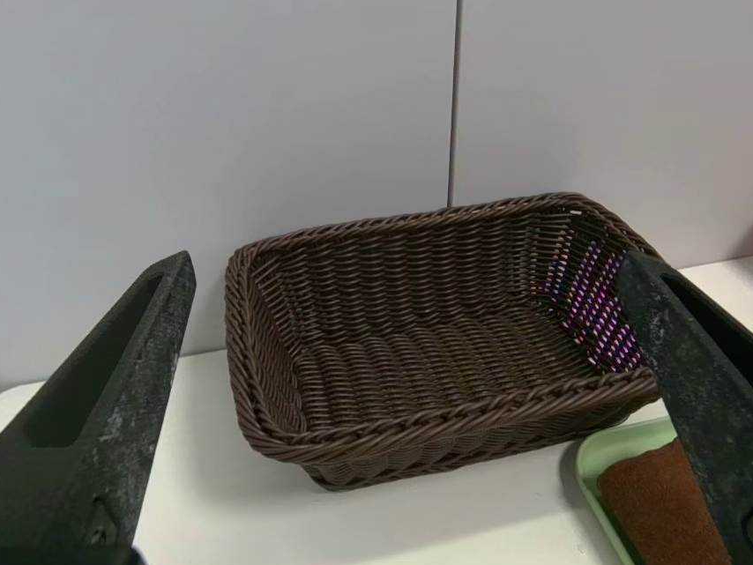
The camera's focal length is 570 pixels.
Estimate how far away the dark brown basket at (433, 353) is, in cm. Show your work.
Physical size ≈ 18.8 cm
Opposite edges: (426, 214), (466, 464)
Size in the image = √((466 − 426)² + (464 − 214)²) = 253 px
Depth = focal length × physical size ÷ size in the image = 570 × 18.8 ÷ 253 = 42.4 cm
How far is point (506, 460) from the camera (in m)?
0.393
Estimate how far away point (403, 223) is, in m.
0.444
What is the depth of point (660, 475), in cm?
32.0
